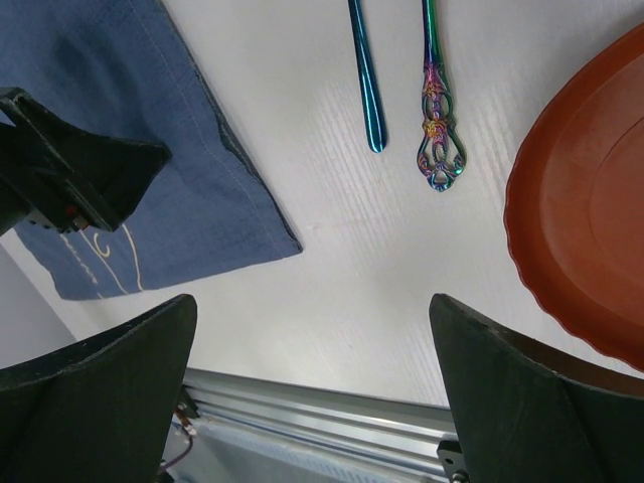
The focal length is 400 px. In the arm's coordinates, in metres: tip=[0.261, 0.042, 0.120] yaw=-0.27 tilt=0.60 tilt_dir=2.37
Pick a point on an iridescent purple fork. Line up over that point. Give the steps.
Iridescent purple fork: pixel (441, 168)
Spot straight below the gripper: (412, 189)
Gap right in the image ~ 0.014 m
Gap up in the image ~ 0.016 m
Image right, in the arm's axes = (cos(yaw), sin(yaw)) = (cos(-0.27), sin(-0.27)) = (0.964, -0.267)
Image up, in the arm's axes = (-sin(yaw), cos(yaw)) = (0.267, 0.964)
Move = gap right * image right + gap up * image up = 0.014 * (0.964, -0.267) + 0.016 * (0.267, 0.964) = (0.018, 0.012) m
Target = tip + move = (0.261, 0.042) + (0.018, 0.012) = (0.279, 0.054) m
Length of the move = sqrt(0.018**2 + 0.012**2) = 0.022 m
Lined up to begin with (within 0.02 m)? 0.022 >= 0.02, so no
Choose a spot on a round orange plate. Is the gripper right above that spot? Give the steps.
Round orange plate: pixel (576, 185)
Spot straight below the gripper: (412, 189)
Gap right in the image ~ 0.077 m
Gap up in the image ~ 0.023 m
Image right, in the arm's axes = (cos(yaw), sin(yaw)) = (cos(-0.27), sin(-0.27)) = (0.964, -0.267)
Image up, in the arm's axes = (-sin(yaw), cos(yaw)) = (0.267, 0.964)
Move = gap right * image right + gap up * image up = 0.077 * (0.964, -0.267) + 0.023 * (0.267, 0.964) = (0.080, 0.002) m
Target = tip + move = (0.261, 0.042) + (0.080, 0.002) = (0.341, 0.044) m
Length of the move = sqrt(0.080**2 + 0.002**2) = 0.080 m
Lined up (within 0.02 m)? 0.080 >= 0.02, so no
